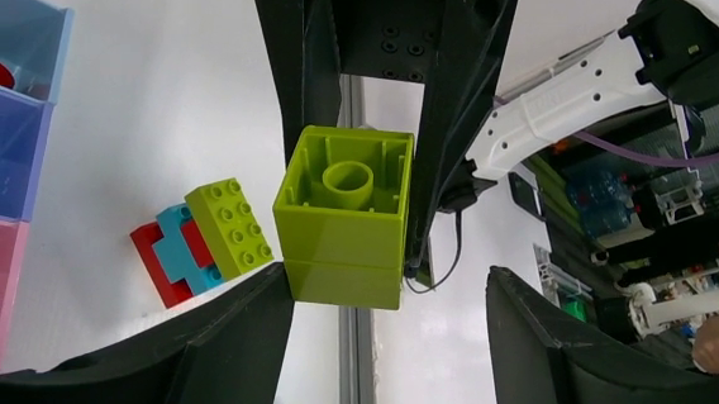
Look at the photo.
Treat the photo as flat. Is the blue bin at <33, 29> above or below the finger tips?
The blue bin at <33, 29> appears above the finger tips in the photo.
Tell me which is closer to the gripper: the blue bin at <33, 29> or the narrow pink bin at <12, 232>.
The narrow pink bin is nearer.
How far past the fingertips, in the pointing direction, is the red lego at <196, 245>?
It's 11.8 centimeters.
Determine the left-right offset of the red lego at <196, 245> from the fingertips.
About 13.6 centimeters left, I think.
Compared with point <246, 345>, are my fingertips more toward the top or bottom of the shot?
The fingertips are closer to the top edge than point <246, 345>.
